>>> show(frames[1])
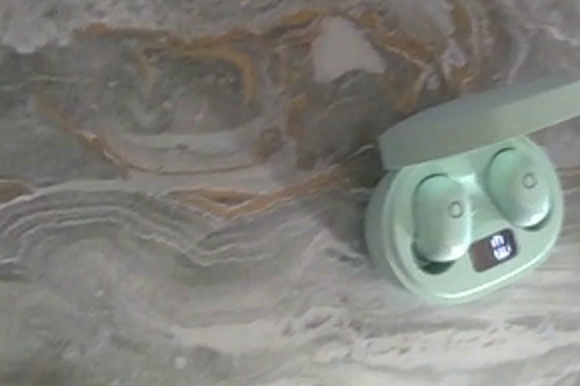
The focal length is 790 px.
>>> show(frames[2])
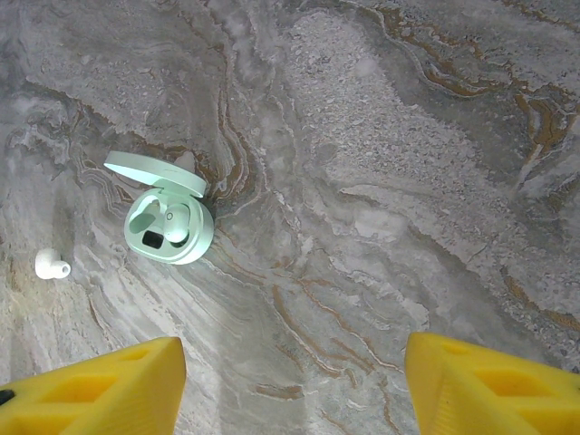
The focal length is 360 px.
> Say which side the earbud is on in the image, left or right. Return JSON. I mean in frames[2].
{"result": "left"}
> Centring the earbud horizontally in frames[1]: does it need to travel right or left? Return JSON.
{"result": "left"}
